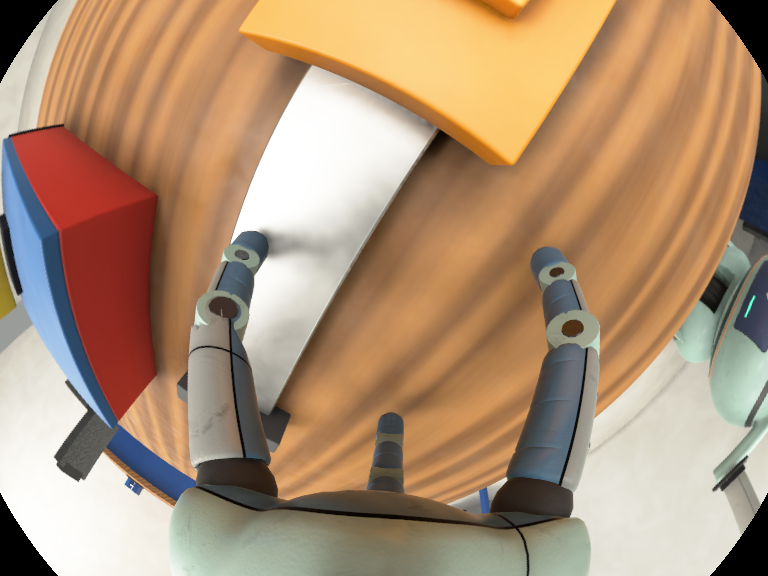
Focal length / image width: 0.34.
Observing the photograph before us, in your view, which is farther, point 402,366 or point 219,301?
point 402,366

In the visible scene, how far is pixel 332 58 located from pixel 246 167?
79 mm

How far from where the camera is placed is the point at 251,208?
114 mm

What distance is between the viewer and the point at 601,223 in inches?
4.49

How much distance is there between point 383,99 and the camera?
0.294ft

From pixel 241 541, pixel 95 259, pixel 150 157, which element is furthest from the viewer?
pixel 150 157

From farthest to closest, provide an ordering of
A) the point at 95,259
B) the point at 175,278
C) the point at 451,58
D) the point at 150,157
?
the point at 175,278
the point at 150,157
the point at 95,259
the point at 451,58

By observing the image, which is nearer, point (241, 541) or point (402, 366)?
point (241, 541)

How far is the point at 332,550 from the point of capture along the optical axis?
1.6 cm

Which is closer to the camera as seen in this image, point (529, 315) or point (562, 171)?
point (562, 171)

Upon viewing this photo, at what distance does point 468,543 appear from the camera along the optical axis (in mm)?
18

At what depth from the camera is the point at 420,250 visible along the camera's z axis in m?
0.132

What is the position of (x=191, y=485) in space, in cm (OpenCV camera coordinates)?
(-171.9, 176.4, 140.9)

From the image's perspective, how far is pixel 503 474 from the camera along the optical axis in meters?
0.247

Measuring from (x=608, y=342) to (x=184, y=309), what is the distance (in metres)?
0.334

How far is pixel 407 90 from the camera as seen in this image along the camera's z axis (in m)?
0.068

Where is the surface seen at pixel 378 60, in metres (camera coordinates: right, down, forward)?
(-0.002, -0.074, 0.063)

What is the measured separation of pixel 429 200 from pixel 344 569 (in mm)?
129

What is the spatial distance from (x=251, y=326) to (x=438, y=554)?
0.157m

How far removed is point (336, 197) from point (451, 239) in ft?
0.197

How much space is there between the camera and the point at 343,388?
182 mm

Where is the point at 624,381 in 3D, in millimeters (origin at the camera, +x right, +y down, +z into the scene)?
(238, 93, 170)
